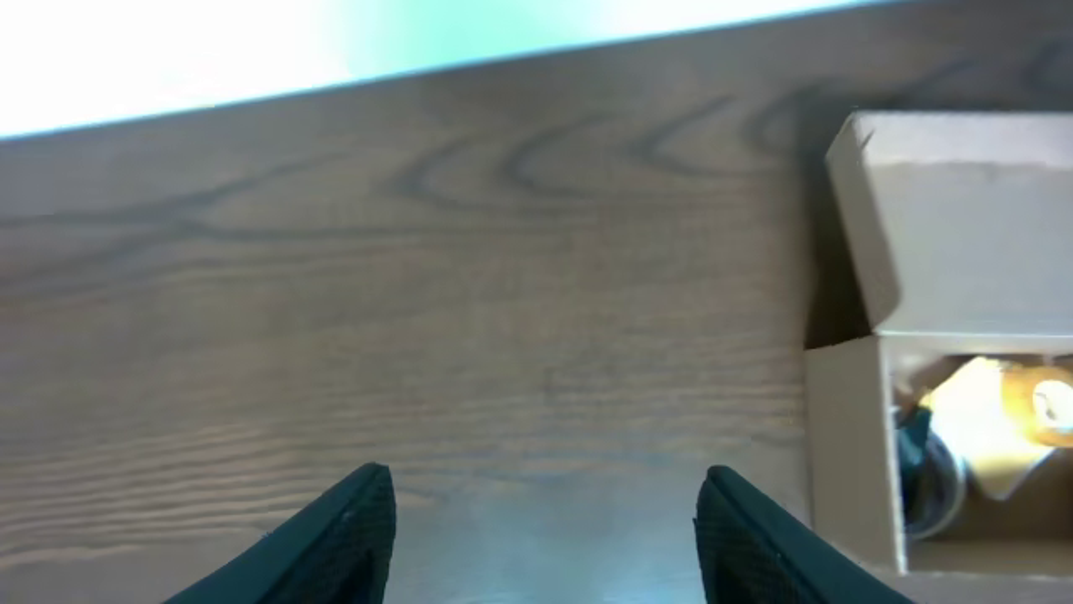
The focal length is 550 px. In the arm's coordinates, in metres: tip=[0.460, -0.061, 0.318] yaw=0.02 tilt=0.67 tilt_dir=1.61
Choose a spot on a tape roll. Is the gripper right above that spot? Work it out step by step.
Tape roll: pixel (1036, 386)
Spot straight below the gripper: (542, 439)
Error right in the picture ≈ 0.342 m
Error up in the picture ≈ 0.041 m
Picture right, in the arm's axes = (cos(yaw), sin(yaw)) = (cos(0.02), sin(0.02)) = (1.000, 0.020)
Picture up, in the arm's axes = (-sin(yaw), cos(yaw)) = (-0.020, 1.000)
Move = error right × picture right + error up × picture up = 0.342 × (1.000, 0.020) + 0.041 × (-0.020, 1.000) = (0.341, 0.048) m
New position = tip + move = (0.460, -0.061) + (0.341, 0.048) = (0.801, -0.013) m
Length of the move = √(0.341² + 0.048²) = 0.344 m
Lined up (within 0.02 m)? 0.344 ≥ 0.02, so no
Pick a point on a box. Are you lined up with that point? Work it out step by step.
Box: pixel (951, 178)
Spot straight below the gripper: (542, 439)
Error right in the picture ≈ 0.276 m
Error up in the picture ≈ 0.178 m
Picture right, in the arm's axes = (cos(yaw), sin(yaw)) = (cos(0.02), sin(0.02)) = (1.000, 0.020)
Picture up, in the arm's axes = (-sin(yaw), cos(yaw)) = (-0.020, 1.000)
Move = error right × picture right + error up × picture up = 0.276 × (1.000, 0.020) + 0.178 × (-0.020, 1.000) = (0.272, 0.184) m
New position = tip + move = (0.460, -0.061) + (0.272, 0.184) = (0.732, 0.123) m
Length of the move = √(0.272² + 0.184²) = 0.328 m
Lined up (within 0.02 m)? 0.328 ≥ 0.02, so no
